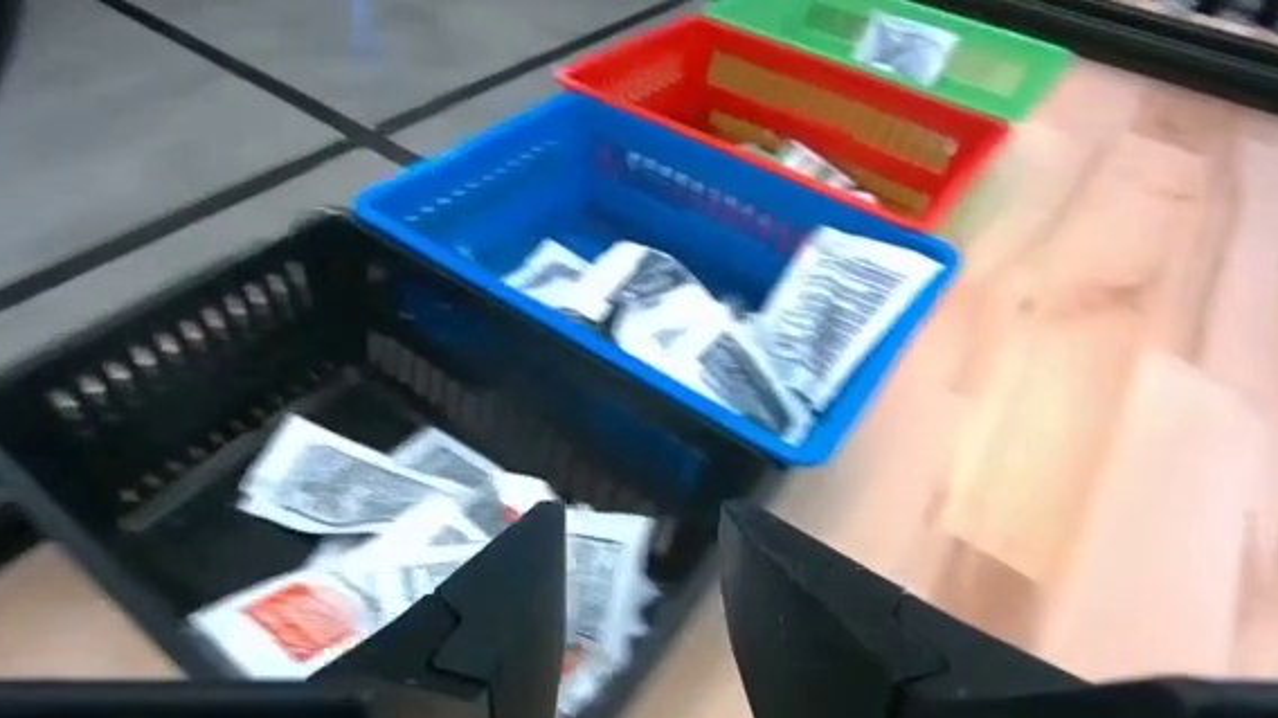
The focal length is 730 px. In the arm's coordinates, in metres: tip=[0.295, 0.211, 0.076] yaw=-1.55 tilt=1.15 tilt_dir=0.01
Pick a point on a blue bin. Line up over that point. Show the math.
Blue bin: at (579, 176)
Going straight down, the gripper lands at: (624, 692)
Error right in the image ≈ -0.010 m
Error up in the image ≈ 0.207 m
Image right, in the arm's axes = (cos(yaw), sin(yaw)) = (cos(-1.55), sin(-1.55)) = (0.021, -1.000)
Image up, in the arm's axes = (-sin(yaw), cos(yaw)) = (1.000, 0.021)
Move = error right × image right + error up × image up = -0.010 × (0.021, -1.000) + 0.207 × (1.000, 0.021) = (0.207, 0.014) m
Goal = tip + move = (0.295, 0.211) + (0.207, 0.014) = (0.502, 0.225) m
Distance to move = √(0.207² + 0.014²) = 0.207 m
Already lined up (within 0.02 m)? 0.207 ≥ 0.02, so no
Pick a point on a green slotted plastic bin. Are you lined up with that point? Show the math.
Green slotted plastic bin: at (1004, 70)
Going straight down, the gripper lands at: (624, 692)
Error right in the image ≈ 0.207 m
Error up in the image ≈ 0.321 m
Image right, in the arm's axes = (cos(yaw), sin(yaw)) = (cos(-1.55), sin(-1.55)) = (0.021, -1.000)
Image up, in the arm's axes = (-sin(yaw), cos(yaw)) = (1.000, 0.021)
Move = error right × image right + error up × image up = 0.207 × (0.021, -1.000) + 0.321 × (1.000, 0.021) = (0.325, -0.200) m
Goal = tip + move = (0.295, 0.211) + (0.325, -0.200) = (0.620, 0.011) m
Distance to move = √(0.325² + (-0.200)²) = 0.382 m
Lined up (within 0.02 m)? 0.382 ≥ 0.02, so no
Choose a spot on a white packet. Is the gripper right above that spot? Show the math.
White packet: at (853, 282)
Going straight down, the gripper lands at: (624, 692)
Error right in the image ≈ 0.077 m
Error up in the image ≈ 0.127 m
Image right, in the arm's axes = (cos(yaw), sin(yaw)) = (cos(-1.55), sin(-1.55)) = (0.021, -1.000)
Image up, in the arm's axes = (-sin(yaw), cos(yaw)) = (1.000, 0.021)
Move = error right × image right + error up × image up = 0.077 × (0.021, -1.000) + 0.127 × (1.000, 0.021) = (0.129, -0.074) m
Goal = tip + move = (0.295, 0.211) + (0.129, -0.074) = (0.424, 0.137) m
Distance to move = √(0.129² + (-0.074)²) = 0.149 m
Lined up (within 0.02 m)? 0.149 ≥ 0.02, so no
